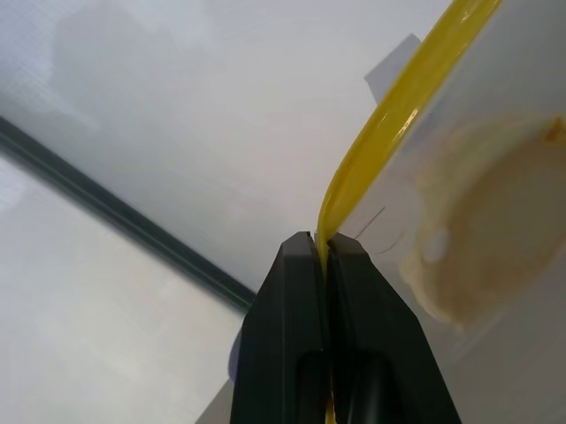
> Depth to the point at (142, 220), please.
771 mm
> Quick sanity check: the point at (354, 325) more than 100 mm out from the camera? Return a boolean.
false
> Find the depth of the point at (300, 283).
72 mm
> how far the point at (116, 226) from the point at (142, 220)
55 mm
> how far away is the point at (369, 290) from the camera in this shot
72 mm
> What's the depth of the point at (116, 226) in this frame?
748 mm
